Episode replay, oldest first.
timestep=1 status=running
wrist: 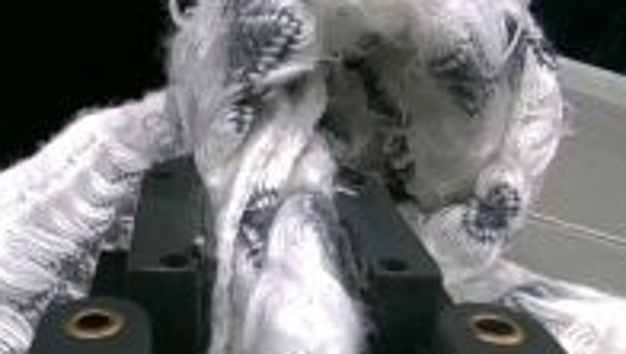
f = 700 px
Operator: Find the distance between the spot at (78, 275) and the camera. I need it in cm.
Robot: The picture puts the spot at (78, 275) at a depth of 10.7 cm.
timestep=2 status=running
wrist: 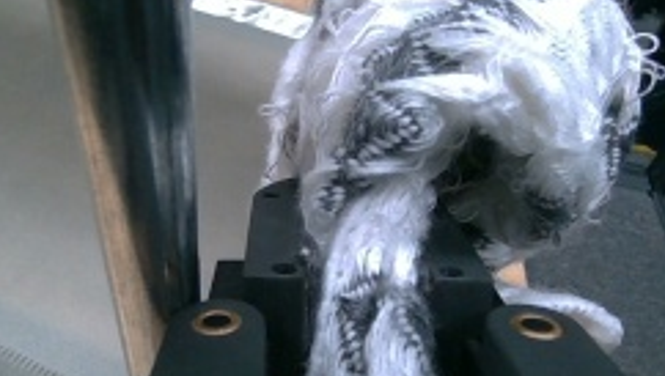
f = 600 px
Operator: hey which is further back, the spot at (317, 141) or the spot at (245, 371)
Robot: Of the spot at (317, 141) and the spot at (245, 371), the one farther from the camera is the spot at (317, 141).
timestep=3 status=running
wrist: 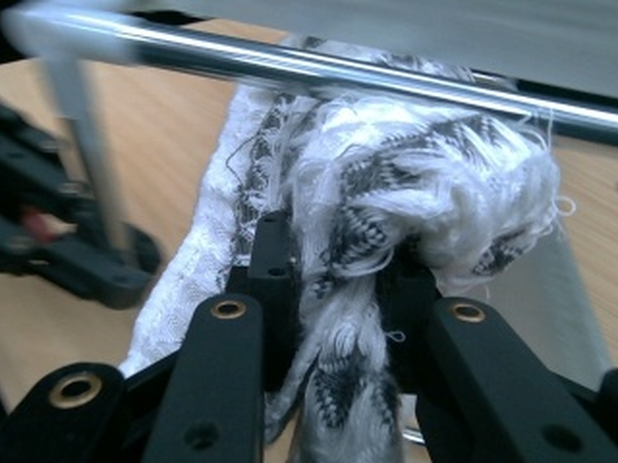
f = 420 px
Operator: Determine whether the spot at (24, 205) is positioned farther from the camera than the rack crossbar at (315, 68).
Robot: yes
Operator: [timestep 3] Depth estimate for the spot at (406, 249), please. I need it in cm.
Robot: Seen from the camera, the spot at (406, 249) lies at a depth of 8.6 cm.
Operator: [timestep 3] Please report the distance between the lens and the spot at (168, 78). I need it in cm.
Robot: In camera coordinates, the spot at (168, 78) has a depth of 45.6 cm.
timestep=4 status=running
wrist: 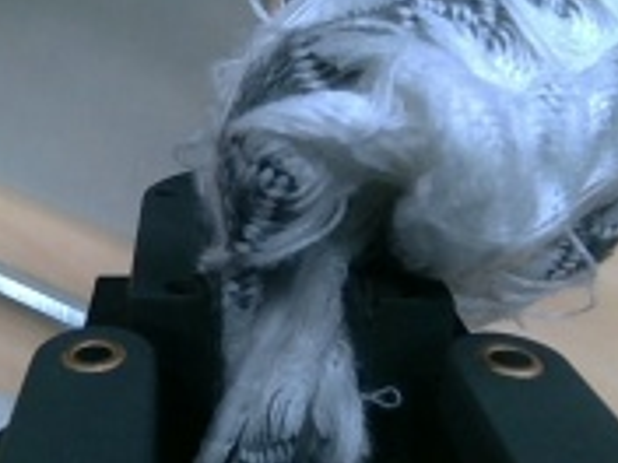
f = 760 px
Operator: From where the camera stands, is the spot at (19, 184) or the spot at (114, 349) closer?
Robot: Between the spot at (19, 184) and the spot at (114, 349), the one more in the foreground is the spot at (114, 349).
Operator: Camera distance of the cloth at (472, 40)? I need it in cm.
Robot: Judging by eye, the cloth at (472, 40) is 8.4 cm from the camera.
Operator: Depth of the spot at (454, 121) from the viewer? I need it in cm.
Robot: From the viewpoint of this photo, the spot at (454, 121) is 7.9 cm away.
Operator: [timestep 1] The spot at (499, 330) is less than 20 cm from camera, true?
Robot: yes
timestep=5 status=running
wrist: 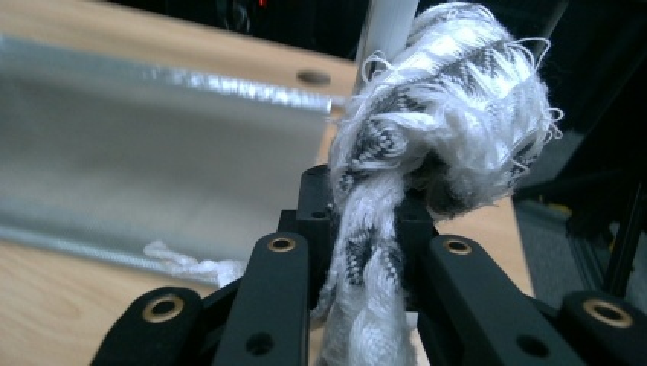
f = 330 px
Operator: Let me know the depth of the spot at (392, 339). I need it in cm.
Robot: The spot at (392, 339) is at a depth of 7.2 cm.
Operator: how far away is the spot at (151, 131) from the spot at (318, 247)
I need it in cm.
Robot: The distance of the spot at (318, 247) from the spot at (151, 131) is about 30.0 cm.
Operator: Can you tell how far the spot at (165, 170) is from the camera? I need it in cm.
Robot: The spot at (165, 170) lies at roughly 28.6 cm from the camera.
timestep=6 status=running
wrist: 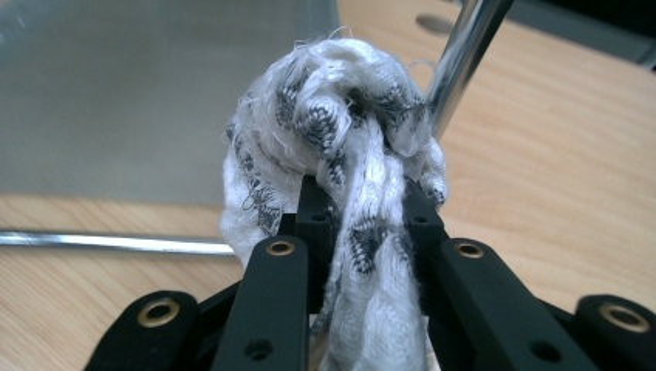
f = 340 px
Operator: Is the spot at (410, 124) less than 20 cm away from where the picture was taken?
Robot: yes
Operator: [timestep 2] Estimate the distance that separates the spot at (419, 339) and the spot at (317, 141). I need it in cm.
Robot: The distance separating the spot at (419, 339) and the spot at (317, 141) is roughly 3.4 cm.
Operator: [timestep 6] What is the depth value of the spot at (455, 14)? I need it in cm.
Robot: Seen from the camera, the spot at (455, 14) lies at a depth of 39.8 cm.
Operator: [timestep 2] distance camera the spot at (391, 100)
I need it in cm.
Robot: From the lens, the spot at (391, 100) is about 8.8 cm away.
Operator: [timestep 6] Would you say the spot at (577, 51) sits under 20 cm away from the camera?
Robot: no
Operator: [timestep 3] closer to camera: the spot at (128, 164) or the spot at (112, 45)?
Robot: From the camera's viewpoint, the closer of the spot at (128, 164) and the spot at (112, 45) is the spot at (112, 45).
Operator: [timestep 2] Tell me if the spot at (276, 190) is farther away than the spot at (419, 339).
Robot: yes
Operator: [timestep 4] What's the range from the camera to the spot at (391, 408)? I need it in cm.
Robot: The camera depth at the spot at (391, 408) is 8.4 cm.
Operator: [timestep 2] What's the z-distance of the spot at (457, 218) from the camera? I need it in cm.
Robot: From where the picture was taken, the spot at (457, 218) is about 10.4 cm away.
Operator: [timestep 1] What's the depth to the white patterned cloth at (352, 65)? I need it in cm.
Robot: The z-distance from the camera to the white patterned cloth at (352, 65) is 11.1 cm.
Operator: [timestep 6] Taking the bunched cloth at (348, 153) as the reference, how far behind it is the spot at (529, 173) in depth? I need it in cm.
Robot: The range offset of the spot at (529, 173) beyond the bunched cloth at (348, 153) is 14.1 cm.
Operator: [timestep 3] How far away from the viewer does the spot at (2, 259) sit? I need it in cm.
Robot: The spot at (2, 259) is at a depth of 14.2 cm.
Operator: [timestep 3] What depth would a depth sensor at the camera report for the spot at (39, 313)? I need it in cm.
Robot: The spot at (39, 313) has a depth from the camera of 24.3 cm.
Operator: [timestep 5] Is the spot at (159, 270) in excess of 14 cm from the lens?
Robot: yes
